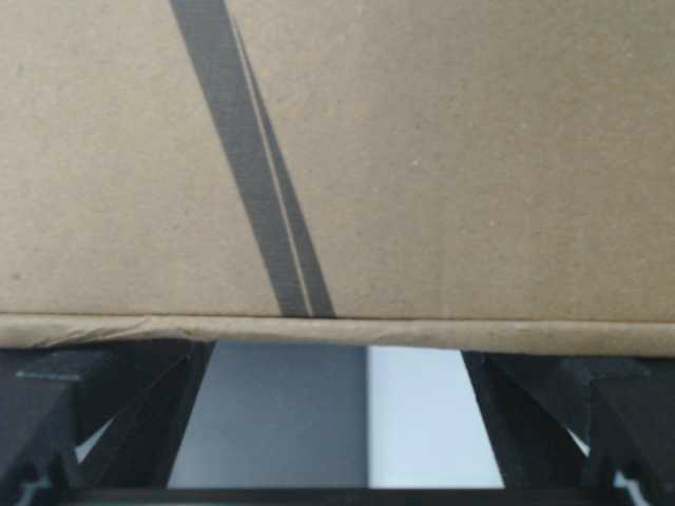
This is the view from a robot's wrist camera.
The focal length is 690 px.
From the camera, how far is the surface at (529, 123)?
3.5 inches
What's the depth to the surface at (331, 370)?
12.6 inches
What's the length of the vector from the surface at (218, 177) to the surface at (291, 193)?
0.4 inches
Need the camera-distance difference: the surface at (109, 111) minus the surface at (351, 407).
-9.1 inches
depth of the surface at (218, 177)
3.8 inches
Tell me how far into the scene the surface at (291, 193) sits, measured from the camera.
3.8 inches
